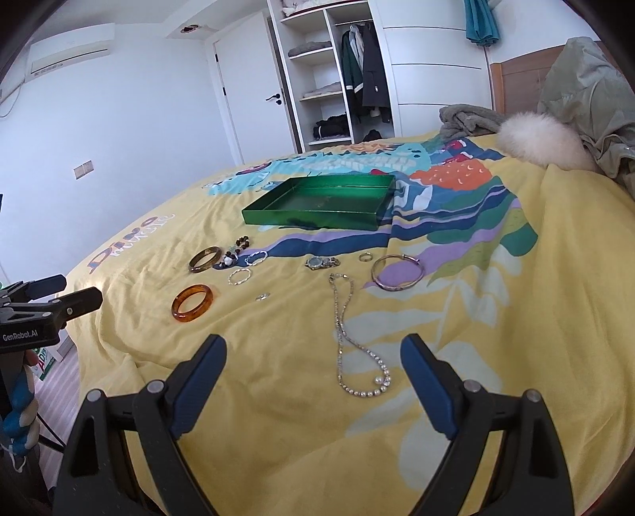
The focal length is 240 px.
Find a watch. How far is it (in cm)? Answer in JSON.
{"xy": [322, 262], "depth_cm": 36.7}
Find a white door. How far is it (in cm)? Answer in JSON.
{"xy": [246, 91], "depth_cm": 196.4}
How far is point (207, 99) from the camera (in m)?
2.043
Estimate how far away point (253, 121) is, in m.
2.169
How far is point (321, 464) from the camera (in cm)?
13.7
